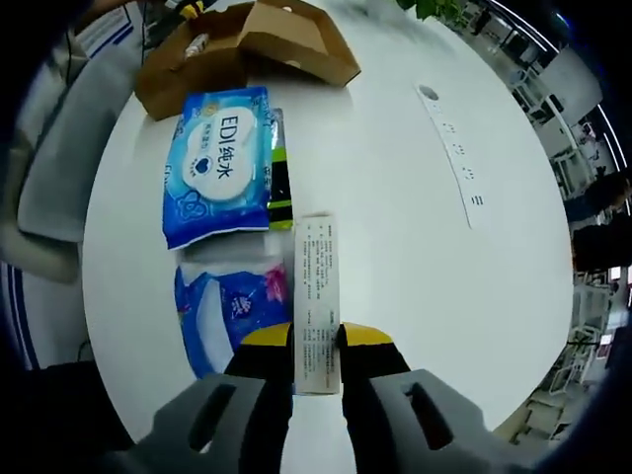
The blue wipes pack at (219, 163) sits 6.6 inches from the camera.
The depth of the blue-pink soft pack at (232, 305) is 5.0 inches.
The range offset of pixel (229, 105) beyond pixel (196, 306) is 2.3 inches.
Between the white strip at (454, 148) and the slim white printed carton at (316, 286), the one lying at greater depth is the white strip.
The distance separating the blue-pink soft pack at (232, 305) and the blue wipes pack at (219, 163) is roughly 4.9 inches.
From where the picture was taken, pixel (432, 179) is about 8.9 inches away.
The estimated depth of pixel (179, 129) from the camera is 7.0 inches.
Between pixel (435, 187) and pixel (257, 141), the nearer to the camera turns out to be pixel (257, 141).
